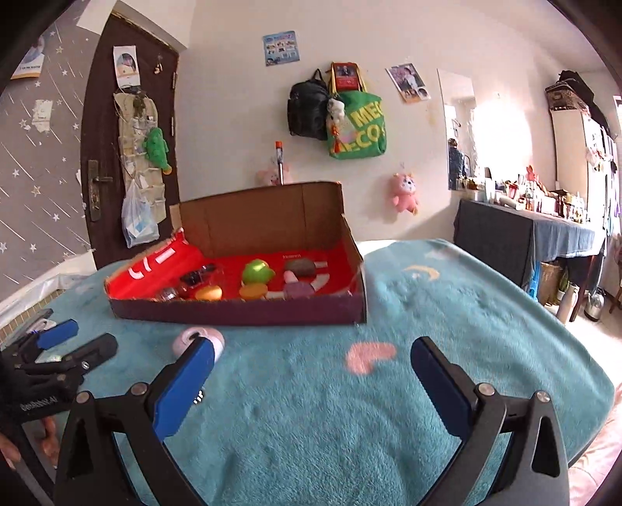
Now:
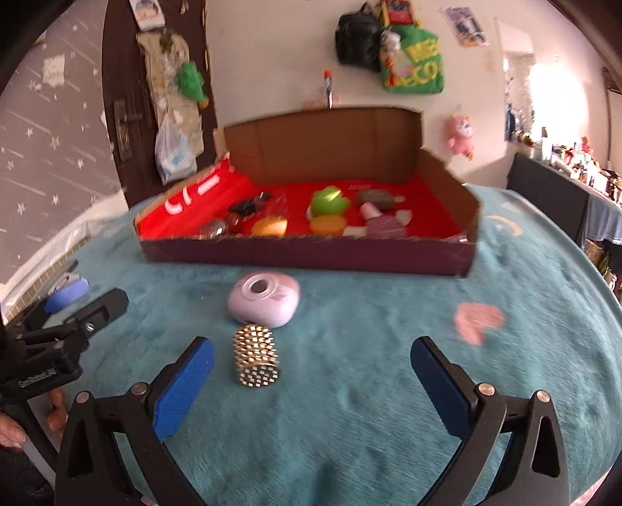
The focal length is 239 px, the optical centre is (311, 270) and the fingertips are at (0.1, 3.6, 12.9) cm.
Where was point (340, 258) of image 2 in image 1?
[255, 316]
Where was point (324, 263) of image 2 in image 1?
[245, 320]
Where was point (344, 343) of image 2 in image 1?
[253, 376]
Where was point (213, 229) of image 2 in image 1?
[166, 294]
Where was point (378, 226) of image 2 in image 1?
[294, 290]
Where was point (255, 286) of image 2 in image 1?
[192, 336]
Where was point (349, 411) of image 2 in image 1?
[251, 420]
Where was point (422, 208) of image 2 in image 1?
[337, 271]
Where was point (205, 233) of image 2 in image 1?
[159, 297]
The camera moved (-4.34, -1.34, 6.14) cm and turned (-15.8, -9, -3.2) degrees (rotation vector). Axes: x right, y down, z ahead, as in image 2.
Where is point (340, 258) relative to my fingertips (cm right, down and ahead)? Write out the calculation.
Match in image 1: (255, 316)
Lens distortion: small
With the camera's turn undone = (255, 316) rotated by (15.8, 9, 3.2) degrees = (294, 247)
Shift in x = 294 - 340 = -46 px
Pixels from centre = 294 - 311 = -17 px
Depth = (focal length * move right - pixels from centre * move ahead) / shift = (239 * (-4.34) - (-17) * 6.14) / (-46) = (-1037.26 - (-104.38)) / (-46) = -932.88 / (-46) = 20.3 cm
Right of the camera = (x - centre x) * depth / focal length = (340 - 311) * 20.3 / 239 = 2.5 cm
Down from the camera = (y - centre y) * depth / focal length = (258 - 270) * 20.3 / 239 = -1.0 cm
From the fingertips = (right, down, depth) - fingertips = (2.5, -1.0, 20.3) - (0.1, 3.6, 12.9) = (2.4, -4.6, 7.4) cm
Would the fingertips close on that exact spot? no
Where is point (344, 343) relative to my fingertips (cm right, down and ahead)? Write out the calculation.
Match in image 1: (253, 376)
Lens distortion: too large to triangulate
Depth by eye: about 14.9 cm
Right of the camera: about 2.1 cm
Down from the camera: about 4.7 cm
From the fingertips = (right, down, depth) - fingertips = (2.1, 4.7, 14.9) - (0.1, 3.6, 12.9) = (2.0, 1.1, 2.0) cm
Would the fingertips close on that exact spot? no
